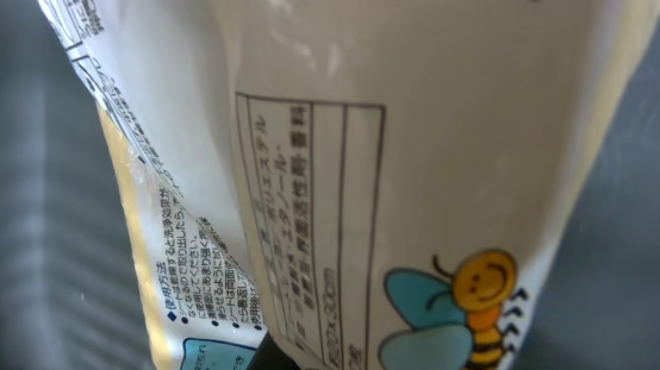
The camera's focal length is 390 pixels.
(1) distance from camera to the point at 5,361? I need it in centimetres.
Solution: ~14.3 cm.
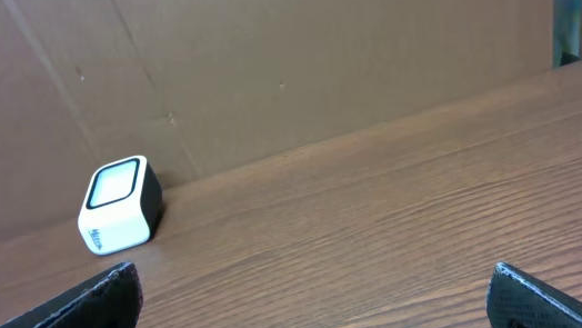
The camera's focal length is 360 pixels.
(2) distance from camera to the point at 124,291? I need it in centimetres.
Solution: ~9.1 cm.
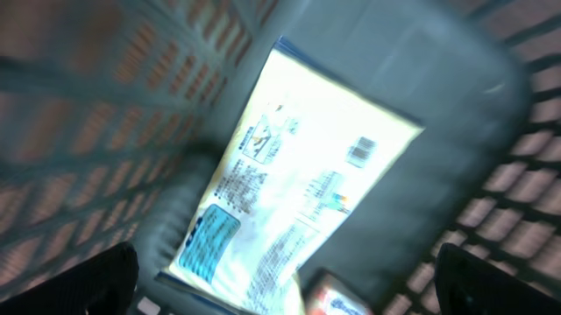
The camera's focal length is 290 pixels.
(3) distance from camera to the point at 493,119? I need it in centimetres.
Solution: ~25.1 cm.
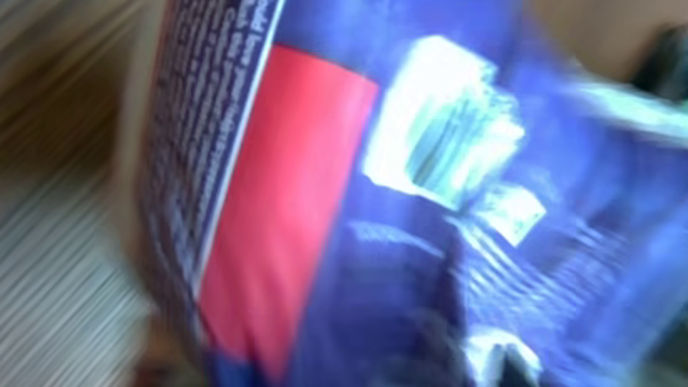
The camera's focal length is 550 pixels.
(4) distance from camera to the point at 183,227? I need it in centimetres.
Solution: ~8.3 cm.
